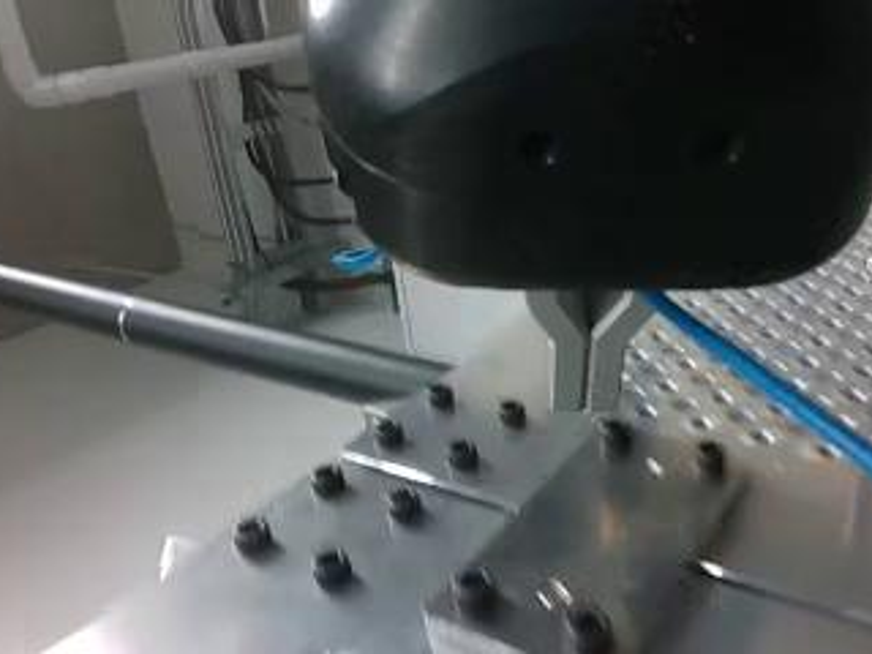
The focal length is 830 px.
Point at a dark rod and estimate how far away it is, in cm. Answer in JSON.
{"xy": [361, 374], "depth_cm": 40.3}
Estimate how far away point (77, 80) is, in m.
1.51
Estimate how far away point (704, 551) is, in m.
0.22
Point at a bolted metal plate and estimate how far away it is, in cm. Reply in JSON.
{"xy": [625, 516], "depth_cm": 22.8}
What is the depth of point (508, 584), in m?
0.20
